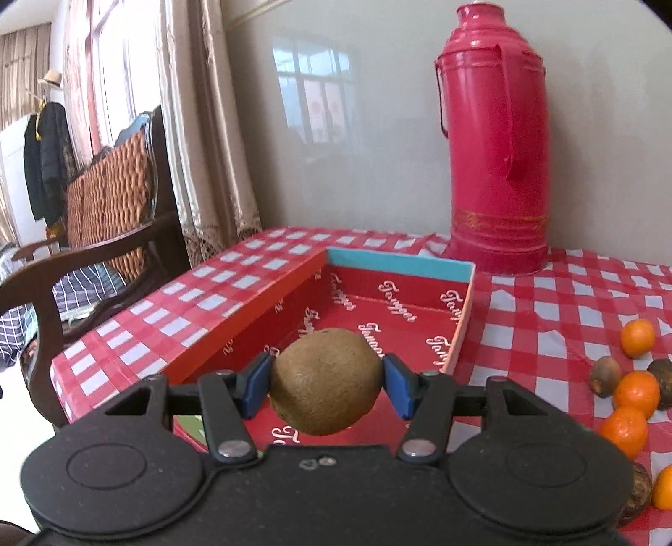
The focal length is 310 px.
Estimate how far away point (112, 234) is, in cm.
90.6
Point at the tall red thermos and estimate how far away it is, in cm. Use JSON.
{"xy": [496, 139], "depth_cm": 28.8}
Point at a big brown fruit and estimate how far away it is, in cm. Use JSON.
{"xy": [325, 380], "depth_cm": 10.9}
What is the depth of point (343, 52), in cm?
46.9
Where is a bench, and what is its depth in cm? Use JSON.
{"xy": [546, 318], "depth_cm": 26.4}
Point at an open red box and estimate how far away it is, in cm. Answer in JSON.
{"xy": [402, 303], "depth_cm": 32.8}
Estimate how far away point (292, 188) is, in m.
0.675
